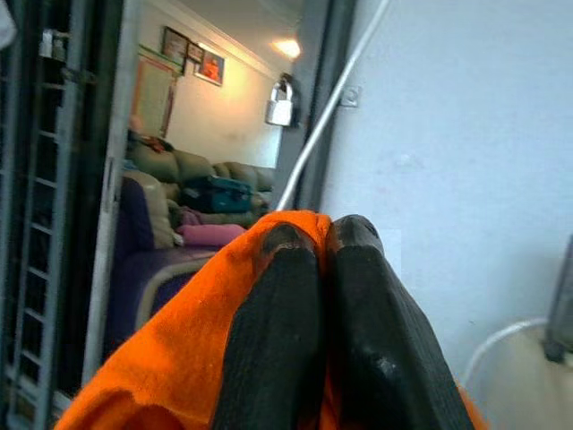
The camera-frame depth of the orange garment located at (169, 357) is 3.0 inches.
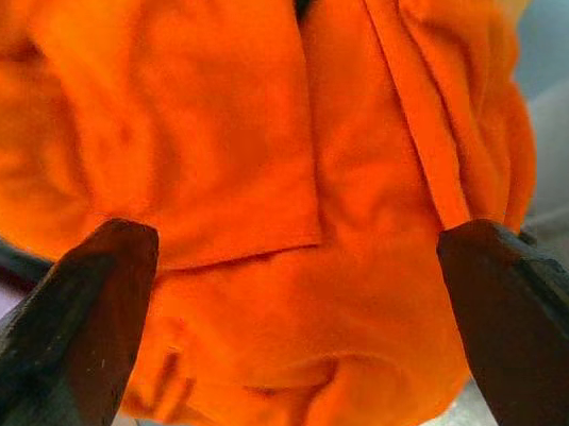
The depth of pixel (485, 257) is 3.3 inches.
